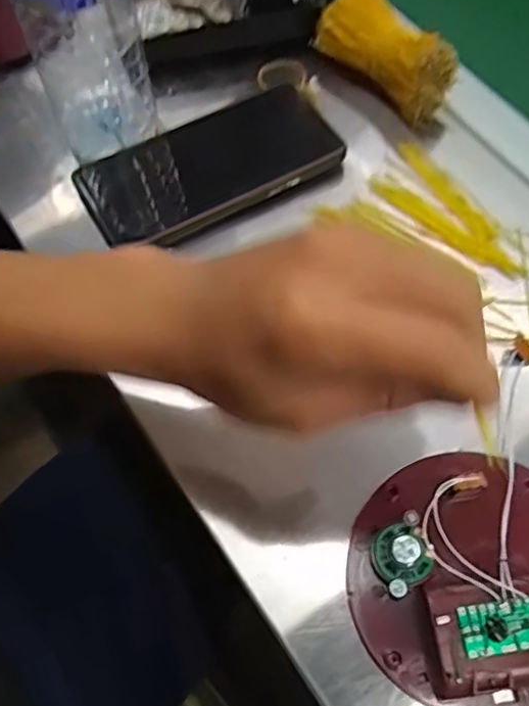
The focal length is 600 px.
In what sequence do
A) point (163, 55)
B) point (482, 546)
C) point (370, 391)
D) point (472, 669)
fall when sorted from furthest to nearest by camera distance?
point (163, 55) > point (482, 546) > point (472, 669) > point (370, 391)

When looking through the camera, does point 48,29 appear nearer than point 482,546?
No

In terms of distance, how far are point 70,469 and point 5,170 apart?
21.3cm

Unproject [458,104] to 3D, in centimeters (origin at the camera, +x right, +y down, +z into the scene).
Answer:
(13.4, -16.9, 42.3)

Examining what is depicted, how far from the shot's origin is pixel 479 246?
37.1 cm

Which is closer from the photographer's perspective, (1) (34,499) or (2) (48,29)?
(2) (48,29)

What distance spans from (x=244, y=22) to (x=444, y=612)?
0.407m

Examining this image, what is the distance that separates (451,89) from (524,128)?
0.184 feet

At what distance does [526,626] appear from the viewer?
0.791ft

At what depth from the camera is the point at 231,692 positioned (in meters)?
0.482

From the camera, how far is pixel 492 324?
0.347 metres

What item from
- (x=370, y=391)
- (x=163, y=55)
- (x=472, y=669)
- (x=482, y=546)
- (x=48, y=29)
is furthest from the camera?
(x=163, y=55)

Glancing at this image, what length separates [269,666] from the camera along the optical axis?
1.604 feet

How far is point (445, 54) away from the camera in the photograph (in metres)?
0.397

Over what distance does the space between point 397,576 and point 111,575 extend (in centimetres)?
30.1

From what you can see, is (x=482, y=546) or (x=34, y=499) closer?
(x=482, y=546)

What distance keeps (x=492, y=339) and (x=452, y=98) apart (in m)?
0.184

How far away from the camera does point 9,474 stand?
1.491ft

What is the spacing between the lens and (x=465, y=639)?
0.241 m

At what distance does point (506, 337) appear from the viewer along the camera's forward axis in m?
0.344

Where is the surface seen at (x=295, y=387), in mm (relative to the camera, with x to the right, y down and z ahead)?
(11, 13, 206)

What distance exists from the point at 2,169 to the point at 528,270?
1.140ft

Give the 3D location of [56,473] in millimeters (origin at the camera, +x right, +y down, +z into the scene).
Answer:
(-155, 93, 464)
